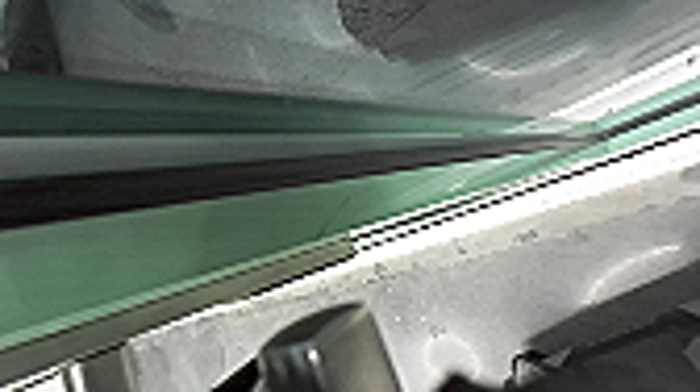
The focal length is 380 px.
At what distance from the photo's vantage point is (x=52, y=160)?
10.1cm

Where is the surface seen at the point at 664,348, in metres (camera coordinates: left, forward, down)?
(-0.590, 0.701, 0.285)

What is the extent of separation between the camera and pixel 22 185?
0.305 feet

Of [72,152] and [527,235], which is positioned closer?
[72,152]

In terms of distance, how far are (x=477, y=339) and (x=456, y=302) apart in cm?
12.6

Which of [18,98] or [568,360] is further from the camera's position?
[568,360]

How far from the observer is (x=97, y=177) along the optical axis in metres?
0.11

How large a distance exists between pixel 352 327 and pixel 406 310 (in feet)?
4.29

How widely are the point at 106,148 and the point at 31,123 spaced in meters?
0.02

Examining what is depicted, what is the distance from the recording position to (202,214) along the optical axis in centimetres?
14.2

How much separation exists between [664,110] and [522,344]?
29.41 inches

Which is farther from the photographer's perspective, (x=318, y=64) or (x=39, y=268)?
(x=318, y=64)

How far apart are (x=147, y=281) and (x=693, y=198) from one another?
105.5 cm

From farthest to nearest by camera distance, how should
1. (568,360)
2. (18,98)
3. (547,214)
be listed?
(547,214) > (568,360) > (18,98)

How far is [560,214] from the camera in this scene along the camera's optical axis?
0.98 metres

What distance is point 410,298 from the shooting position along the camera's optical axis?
1.33 m

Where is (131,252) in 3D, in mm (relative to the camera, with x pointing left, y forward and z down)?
(77, 133, 20)

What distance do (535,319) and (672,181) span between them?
47.9cm

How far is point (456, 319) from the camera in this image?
1220 millimetres

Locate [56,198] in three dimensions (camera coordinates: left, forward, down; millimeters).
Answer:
(76, 98, 1)

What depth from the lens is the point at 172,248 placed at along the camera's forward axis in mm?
144

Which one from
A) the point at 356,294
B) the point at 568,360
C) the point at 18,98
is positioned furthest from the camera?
the point at 356,294

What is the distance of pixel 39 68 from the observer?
0.11 m
